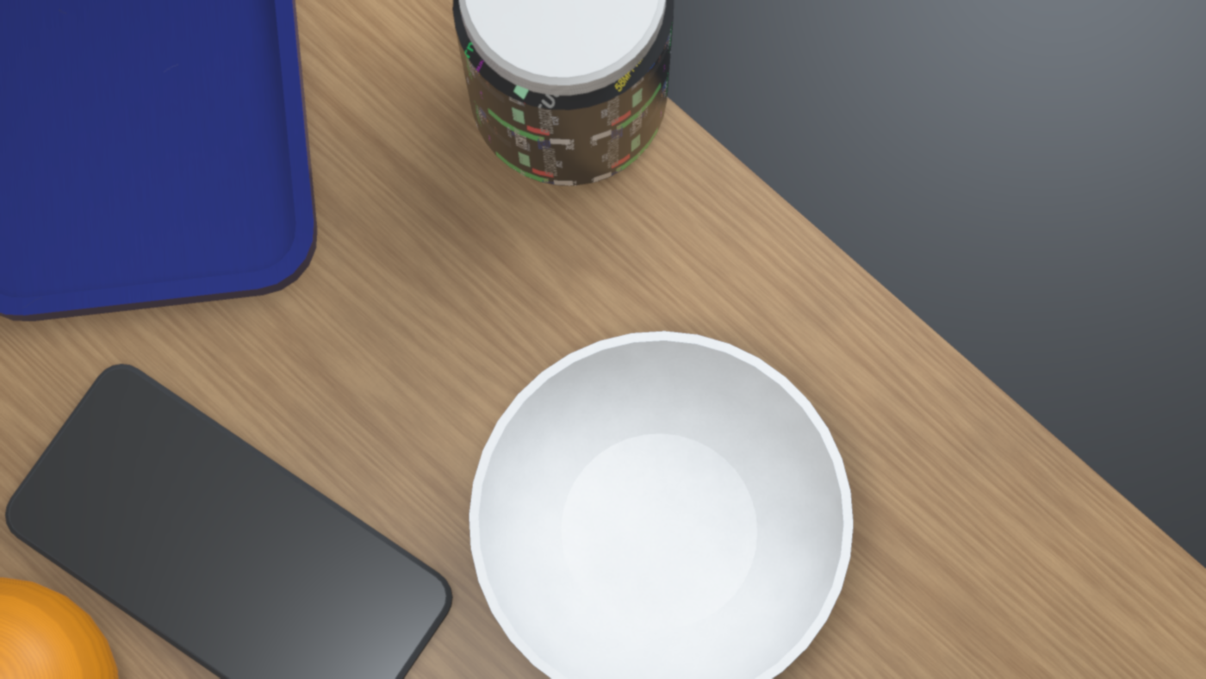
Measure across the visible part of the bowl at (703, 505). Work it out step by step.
Real span ≈ 12.5 cm
Edge pixels: (470, 505), (850, 505)
Apparent span = 850 - 470 = 380 px
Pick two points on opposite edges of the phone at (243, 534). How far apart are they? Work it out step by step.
Real span ≈ 7.0 cm
Edge pixels: (169, 643), (287, 470)
Apparent span = √((287 - 169)² + (643 - 470)²) = 209 px
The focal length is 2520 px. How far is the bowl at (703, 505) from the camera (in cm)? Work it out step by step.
Depth = focal length × real span / apparent span = 2520 × 12.5 / 380 = 82.9 cm
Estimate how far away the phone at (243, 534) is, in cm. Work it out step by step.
Depth = focal length × real span / apparent span = 2520 × 7.0 / 209 = 84.4 cm
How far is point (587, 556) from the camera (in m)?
0.861
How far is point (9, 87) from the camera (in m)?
0.893
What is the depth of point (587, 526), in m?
0.863
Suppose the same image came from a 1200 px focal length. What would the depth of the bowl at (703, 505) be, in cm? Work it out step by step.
Depth = focal length × real span / apparent span = 1200 × 12.5 / 380 = 39.5 cm
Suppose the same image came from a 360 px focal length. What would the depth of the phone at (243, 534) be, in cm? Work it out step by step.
Depth = focal length × real span / apparent span = 360 × 7.0 / 209 = 12.1 cm
